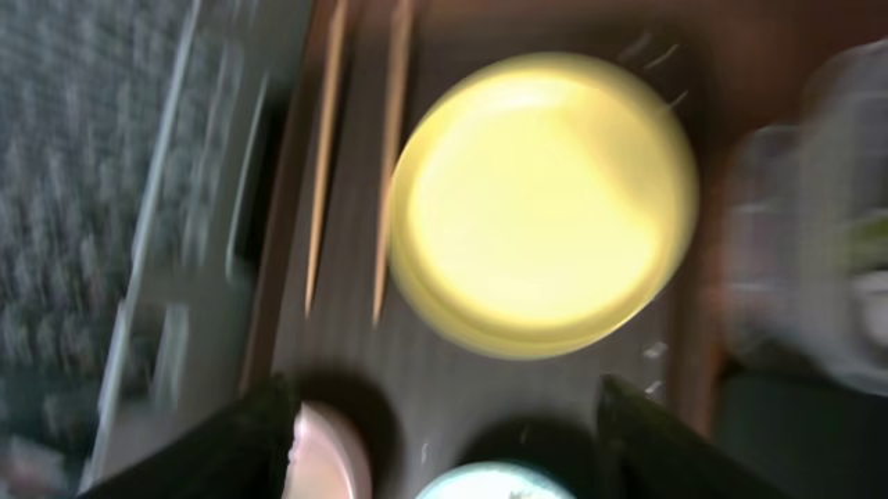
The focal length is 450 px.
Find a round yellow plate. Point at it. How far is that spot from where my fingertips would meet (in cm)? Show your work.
Where the fingertips would meet: at (438, 413), depth ≈ 9.5 cm
Round yellow plate: at (544, 198), depth ≈ 29.3 cm
Forward = object depth - fingertip depth = 29.3 - 9.5 = 19.8 cm
Right of the fingertips ≈ 6.8 cm
Down from the fingertips ≈ -6.7 cm
Straight-line distance = √(forward² + right² + down²) = √(19.8² + 6.8² + (-6.7)²) = 22.0 cm
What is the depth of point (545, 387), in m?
0.28
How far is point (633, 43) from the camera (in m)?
0.29
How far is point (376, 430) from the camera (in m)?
0.31
